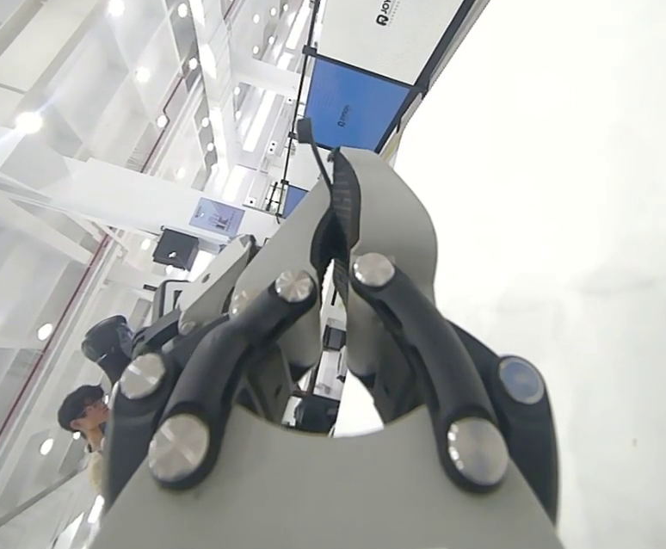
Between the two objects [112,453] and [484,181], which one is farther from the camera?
[484,181]

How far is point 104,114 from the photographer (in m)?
3.923

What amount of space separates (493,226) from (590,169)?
0.319 feet

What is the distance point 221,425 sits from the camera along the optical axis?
72mm

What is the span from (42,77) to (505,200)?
380.1 centimetres

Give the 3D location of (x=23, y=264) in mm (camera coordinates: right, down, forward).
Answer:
(-3058, -169, 4109)

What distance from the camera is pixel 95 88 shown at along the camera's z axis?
364.3cm

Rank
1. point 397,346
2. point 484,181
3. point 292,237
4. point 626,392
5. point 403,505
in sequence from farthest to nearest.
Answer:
point 484,181
point 626,392
point 292,237
point 397,346
point 403,505

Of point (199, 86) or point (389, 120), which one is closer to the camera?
point (389, 120)

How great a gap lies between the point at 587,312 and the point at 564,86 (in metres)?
0.152

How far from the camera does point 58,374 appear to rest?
5029 mm

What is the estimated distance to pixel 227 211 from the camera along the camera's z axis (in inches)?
137.58

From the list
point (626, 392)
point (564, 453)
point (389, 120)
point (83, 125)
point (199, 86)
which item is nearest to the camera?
point (626, 392)

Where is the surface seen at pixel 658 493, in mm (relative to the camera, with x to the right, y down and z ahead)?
(115, 73, 150)

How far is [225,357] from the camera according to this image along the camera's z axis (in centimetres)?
8.0

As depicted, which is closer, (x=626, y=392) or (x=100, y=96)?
(x=626, y=392)

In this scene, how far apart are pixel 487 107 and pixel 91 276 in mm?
5229

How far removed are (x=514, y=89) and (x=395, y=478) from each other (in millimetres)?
328

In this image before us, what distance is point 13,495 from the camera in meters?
5.367

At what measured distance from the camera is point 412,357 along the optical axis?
0.261 feet

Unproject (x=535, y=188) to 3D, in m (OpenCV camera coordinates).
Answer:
(0.138, -0.059, 0.245)

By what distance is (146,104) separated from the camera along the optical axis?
440.1 centimetres

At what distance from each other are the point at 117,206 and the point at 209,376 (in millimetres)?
3745
